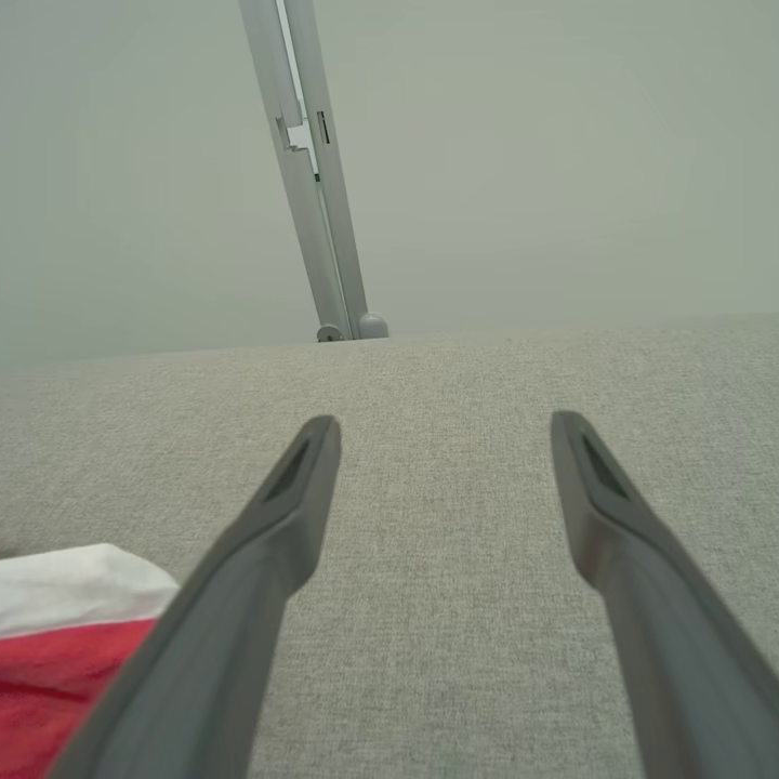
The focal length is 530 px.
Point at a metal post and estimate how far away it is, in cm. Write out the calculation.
Position in the image: (307, 184)
Edge pixels: (282, 175), (340, 162)
Span in the image = sqrt((340 - 282)^2 + (175 - 162)^2) = 59 px
Physical span ≈ 7.2 cm
Depth = focal length * physical span / span in the image = 530 * 7.2 / 59 = 64.7 cm
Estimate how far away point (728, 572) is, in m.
0.207
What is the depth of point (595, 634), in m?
0.191
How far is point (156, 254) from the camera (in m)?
0.699
